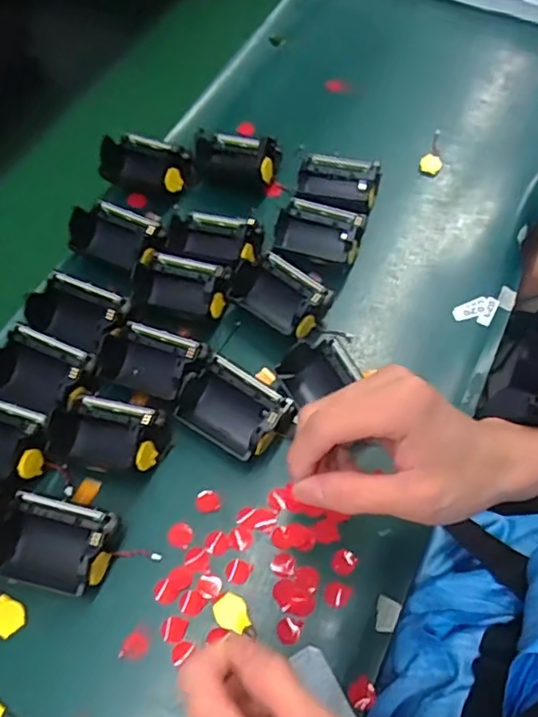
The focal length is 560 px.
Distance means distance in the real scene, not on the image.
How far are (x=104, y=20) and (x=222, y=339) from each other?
0.67 m

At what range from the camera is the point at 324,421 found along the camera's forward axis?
0.28 m

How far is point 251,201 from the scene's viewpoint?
542mm

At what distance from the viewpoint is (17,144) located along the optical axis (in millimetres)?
805

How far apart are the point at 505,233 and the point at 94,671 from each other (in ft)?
1.59

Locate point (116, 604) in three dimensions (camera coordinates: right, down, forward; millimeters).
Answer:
(-98, 159, 349)

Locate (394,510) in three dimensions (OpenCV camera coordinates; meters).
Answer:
(0.063, 0.078, 0.278)

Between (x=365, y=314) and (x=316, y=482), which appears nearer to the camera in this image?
(x=316, y=482)

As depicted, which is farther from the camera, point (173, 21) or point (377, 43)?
point (173, 21)

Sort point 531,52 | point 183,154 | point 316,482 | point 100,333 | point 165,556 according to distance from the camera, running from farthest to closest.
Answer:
point 531,52
point 183,154
point 100,333
point 165,556
point 316,482

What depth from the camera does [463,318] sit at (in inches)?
18.59

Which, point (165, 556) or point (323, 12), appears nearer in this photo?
point (165, 556)

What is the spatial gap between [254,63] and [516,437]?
1.708 ft

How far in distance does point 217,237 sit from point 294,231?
6.6cm

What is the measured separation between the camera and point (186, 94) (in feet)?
3.06

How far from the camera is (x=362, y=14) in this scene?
28.00 inches

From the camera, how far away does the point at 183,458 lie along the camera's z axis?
15.94 inches

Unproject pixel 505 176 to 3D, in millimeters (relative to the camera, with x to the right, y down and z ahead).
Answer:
(227, -171, 557)

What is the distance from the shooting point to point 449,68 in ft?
2.14

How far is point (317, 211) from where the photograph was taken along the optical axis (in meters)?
0.50

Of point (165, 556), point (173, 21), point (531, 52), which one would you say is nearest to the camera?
point (165, 556)

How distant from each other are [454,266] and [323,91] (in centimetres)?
27.7

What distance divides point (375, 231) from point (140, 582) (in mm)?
348
